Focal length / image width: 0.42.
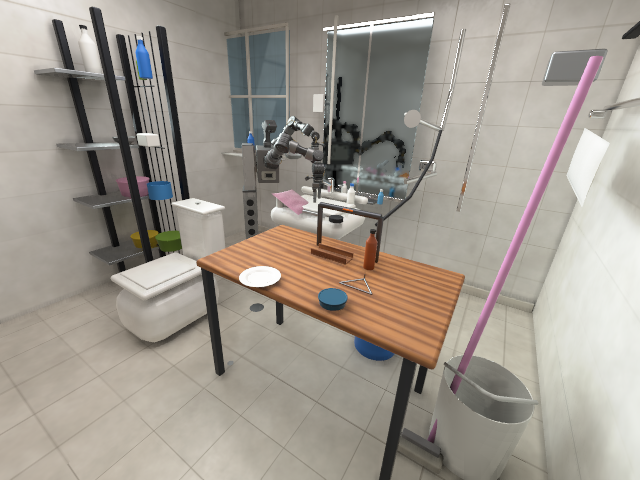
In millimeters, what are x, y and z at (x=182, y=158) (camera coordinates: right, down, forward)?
(-1133, -672, 2360)

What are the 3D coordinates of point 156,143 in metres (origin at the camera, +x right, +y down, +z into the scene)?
(-1.281, -0.756, 2.245)

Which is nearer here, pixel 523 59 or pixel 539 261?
pixel 523 59

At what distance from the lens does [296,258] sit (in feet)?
5.04

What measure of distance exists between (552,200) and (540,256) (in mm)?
469

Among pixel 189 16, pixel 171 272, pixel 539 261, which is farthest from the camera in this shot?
pixel 189 16

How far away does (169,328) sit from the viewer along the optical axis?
1.97m

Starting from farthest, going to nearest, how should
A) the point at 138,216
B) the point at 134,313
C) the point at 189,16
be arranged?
the point at 189,16 > the point at 138,216 > the point at 134,313

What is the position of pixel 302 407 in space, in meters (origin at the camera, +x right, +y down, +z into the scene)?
(-0.098, 0.940, 1.607)

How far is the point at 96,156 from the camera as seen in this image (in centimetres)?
232.6

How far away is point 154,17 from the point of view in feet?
8.19

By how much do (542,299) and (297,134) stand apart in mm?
2815

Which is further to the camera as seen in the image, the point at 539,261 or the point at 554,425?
the point at 539,261

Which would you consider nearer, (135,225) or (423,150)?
(423,150)

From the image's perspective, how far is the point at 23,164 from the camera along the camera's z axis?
6.670 feet

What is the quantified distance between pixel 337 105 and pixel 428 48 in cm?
84.9

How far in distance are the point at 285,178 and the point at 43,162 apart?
2.17 metres

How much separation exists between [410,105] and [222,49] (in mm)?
2185

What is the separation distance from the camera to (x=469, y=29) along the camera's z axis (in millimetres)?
2159

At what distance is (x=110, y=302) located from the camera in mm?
2416

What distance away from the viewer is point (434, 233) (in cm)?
277.4

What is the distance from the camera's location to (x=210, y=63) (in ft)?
9.94

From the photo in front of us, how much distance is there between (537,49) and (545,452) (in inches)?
97.95
